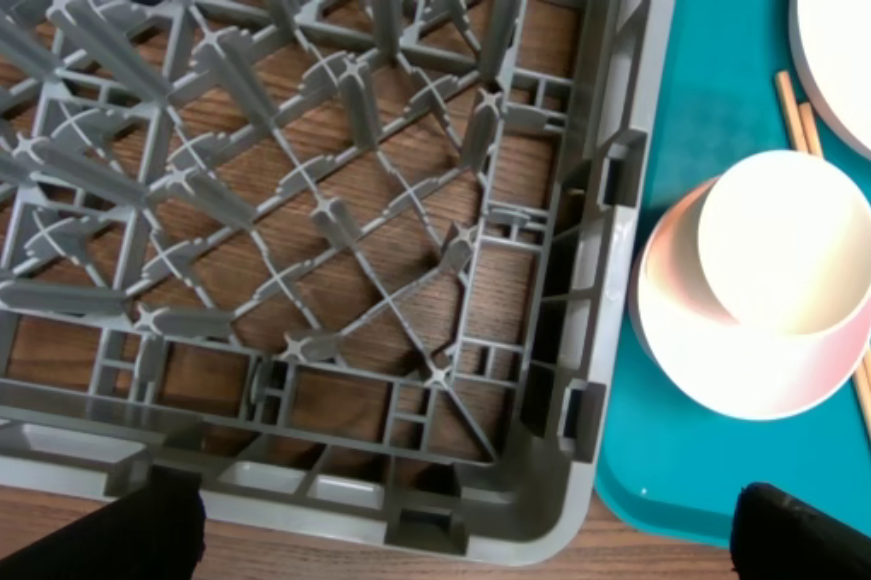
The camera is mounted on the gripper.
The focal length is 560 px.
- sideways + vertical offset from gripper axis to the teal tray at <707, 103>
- right 13.6 centimeters, up 3.9 centimeters
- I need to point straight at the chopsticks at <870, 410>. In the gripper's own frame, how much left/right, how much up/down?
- right 22.8 centimeters, down 11.6 centimeters
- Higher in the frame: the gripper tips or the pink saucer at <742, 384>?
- the pink saucer at <742, 384>
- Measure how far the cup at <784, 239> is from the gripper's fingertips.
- around 19.5 centimeters
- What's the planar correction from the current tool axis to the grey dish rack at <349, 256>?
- left 6.3 centimeters, down 3.2 centimeters
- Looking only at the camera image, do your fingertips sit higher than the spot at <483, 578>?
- yep
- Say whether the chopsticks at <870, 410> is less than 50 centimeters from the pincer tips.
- yep
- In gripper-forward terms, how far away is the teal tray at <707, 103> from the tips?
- around 26.3 centimeters
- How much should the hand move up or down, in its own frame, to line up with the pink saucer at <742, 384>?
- down 7.9 centimeters
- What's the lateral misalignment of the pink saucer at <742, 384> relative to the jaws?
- right 13.3 centimeters
